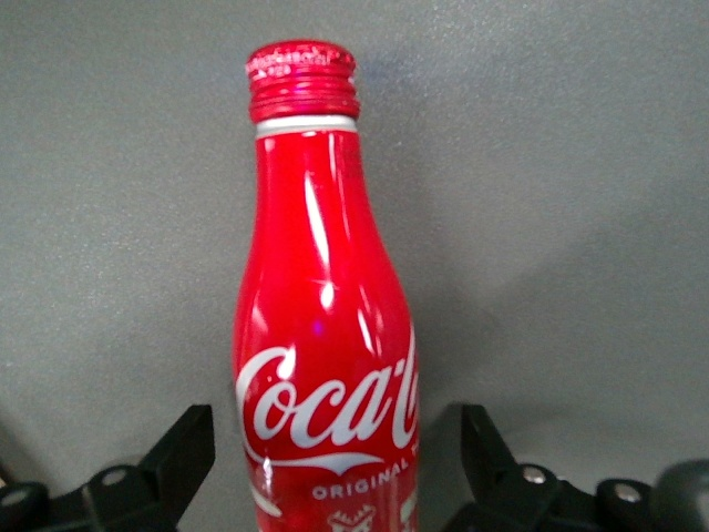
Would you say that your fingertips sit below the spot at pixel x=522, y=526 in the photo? no
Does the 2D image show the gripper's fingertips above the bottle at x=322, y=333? no
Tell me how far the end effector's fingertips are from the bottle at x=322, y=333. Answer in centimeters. 6.8 cm
